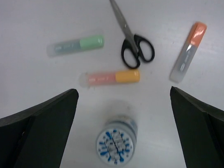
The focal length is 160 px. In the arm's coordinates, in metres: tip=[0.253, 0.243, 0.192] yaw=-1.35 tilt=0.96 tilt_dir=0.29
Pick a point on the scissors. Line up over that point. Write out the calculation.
Scissors: at (128, 40)
Where the gripper would land: (135, 87)
Gap right in the picture ~ -0.012 m
Gap up in the picture ~ 0.091 m
Picture right, in the arm's axes = (cos(yaw), sin(yaw)) = (cos(-1.35), sin(-1.35)) = (0.219, -0.976)
Picture up, in the arm's axes = (-sin(yaw), cos(yaw)) = (0.976, 0.219)
Move = gap right * picture right + gap up * picture up = -0.012 * (0.219, -0.976) + 0.091 * (0.976, 0.219) = (0.086, 0.032) m
New position = tip + move = (0.253, 0.243) + (0.086, 0.032) = (0.339, 0.275) m
Distance to move = sqrt(0.086**2 + 0.032**2) = 0.092 m
Lined up before the move (within 0.02 m)? 0.092 >= 0.02, so no
